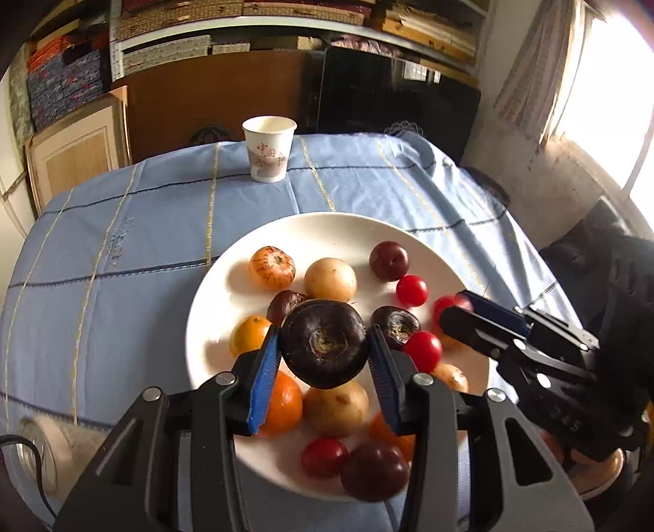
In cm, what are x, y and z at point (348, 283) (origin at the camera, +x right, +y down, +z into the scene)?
(2.2, 1.1, 21.2)

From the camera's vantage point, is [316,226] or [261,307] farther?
[316,226]

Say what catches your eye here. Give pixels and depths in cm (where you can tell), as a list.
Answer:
- dark purple mangosteen (324, 344): 10.9 cm
- tomato (448, 305)
- paper cup (269, 149): 29.8 cm
- white plate (229, 287): 20.3 cm

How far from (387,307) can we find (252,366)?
0.144 meters

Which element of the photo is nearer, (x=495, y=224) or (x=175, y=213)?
(x=175, y=213)

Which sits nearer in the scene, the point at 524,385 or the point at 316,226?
the point at 524,385

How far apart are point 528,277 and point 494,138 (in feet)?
4.372

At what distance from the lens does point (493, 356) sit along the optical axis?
0.333ft

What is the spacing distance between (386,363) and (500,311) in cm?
10.5

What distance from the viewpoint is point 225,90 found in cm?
80.2

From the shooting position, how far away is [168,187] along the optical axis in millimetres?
313

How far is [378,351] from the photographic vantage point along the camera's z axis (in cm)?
9.8

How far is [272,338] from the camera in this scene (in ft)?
0.354

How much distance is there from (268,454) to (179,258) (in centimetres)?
21.1

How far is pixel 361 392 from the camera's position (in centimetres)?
15.0

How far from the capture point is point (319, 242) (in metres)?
0.257

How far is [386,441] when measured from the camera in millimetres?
128

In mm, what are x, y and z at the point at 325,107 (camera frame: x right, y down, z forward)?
(11, -708, 936)
